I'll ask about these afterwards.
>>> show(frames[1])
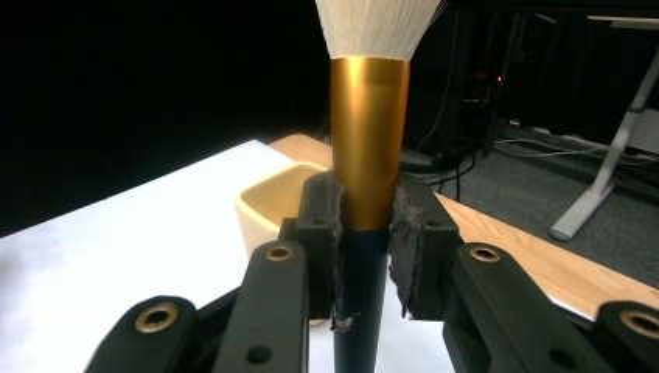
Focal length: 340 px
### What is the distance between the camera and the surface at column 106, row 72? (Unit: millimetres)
735 millimetres

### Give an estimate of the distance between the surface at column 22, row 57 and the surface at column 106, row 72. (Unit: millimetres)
141 millimetres

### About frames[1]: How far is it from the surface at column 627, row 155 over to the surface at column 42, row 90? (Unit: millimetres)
2137 millimetres

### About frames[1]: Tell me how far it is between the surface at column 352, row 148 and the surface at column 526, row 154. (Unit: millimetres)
1937 millimetres

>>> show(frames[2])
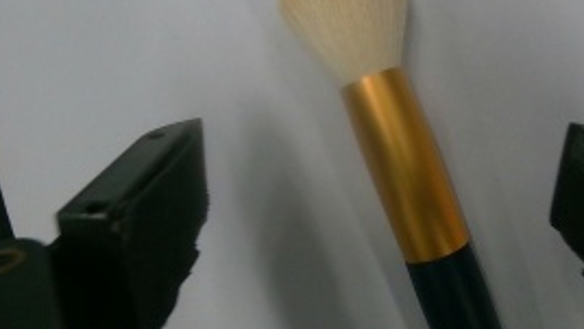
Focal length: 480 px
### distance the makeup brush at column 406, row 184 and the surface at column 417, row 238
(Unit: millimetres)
13 millimetres

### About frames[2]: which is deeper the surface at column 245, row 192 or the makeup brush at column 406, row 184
the surface at column 245, row 192

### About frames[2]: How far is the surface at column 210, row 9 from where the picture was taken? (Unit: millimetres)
131 millimetres

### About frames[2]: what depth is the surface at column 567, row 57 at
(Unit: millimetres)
123 millimetres

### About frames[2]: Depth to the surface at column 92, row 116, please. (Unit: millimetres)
134 millimetres

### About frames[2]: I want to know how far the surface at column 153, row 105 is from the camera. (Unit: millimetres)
133 millimetres

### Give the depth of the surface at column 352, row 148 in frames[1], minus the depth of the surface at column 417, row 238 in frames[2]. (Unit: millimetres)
-22 millimetres

